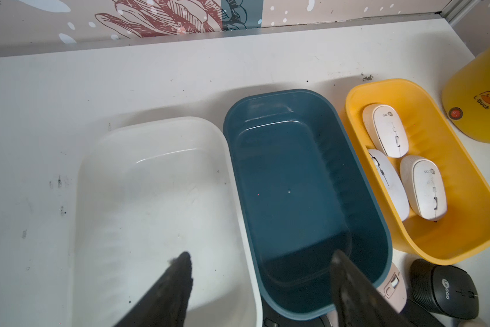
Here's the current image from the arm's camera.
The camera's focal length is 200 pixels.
1. State the up/down offset of the teal oblong plastic box at x=284, y=94 from the gripper's pointing line in the gripper's own frame.
Viewed through the wrist-mounted camera, the teal oblong plastic box at x=284, y=94 is displaced vertically from the gripper's boresight by 2.6 cm up.
2. The yellow oblong plastic box at x=472, y=196 sits on which side of the fingers, left or right?
The lateral correction needed for the yellow oblong plastic box at x=472, y=196 is to the right.
3. Is the white oblong plastic box at x=152, y=128 within a radius of 41 cm around the gripper fingertips? Return a boolean.
True
